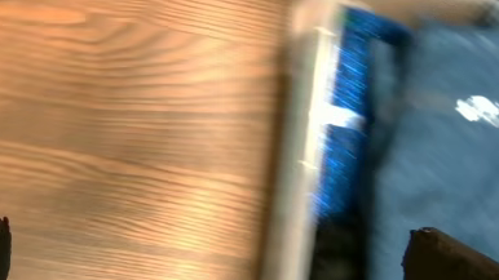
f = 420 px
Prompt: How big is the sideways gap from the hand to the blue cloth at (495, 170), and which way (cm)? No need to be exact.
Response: 19cm right.

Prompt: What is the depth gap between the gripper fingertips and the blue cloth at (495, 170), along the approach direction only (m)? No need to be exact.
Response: 0.16m.

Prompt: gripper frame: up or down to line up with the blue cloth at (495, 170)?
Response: Down.

